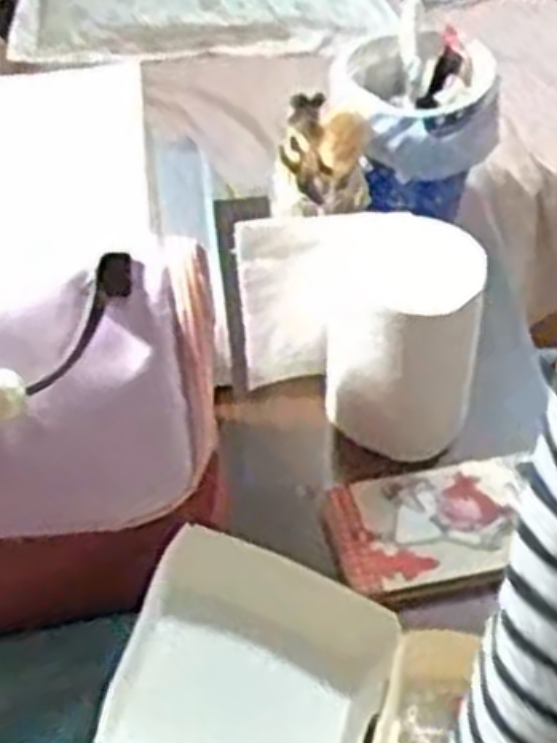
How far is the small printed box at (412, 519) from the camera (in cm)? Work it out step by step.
Endpoints: (322, 518), (523, 481)
True size ≈ 11.2 cm
Apparent size = √((523 - 322)² + (518 - 481)²) = 204 px
Focal length ≈ 1220 px
Depth = focal length · true size / apparent size = 1220 · 11.2 / 204 = 67.0 cm
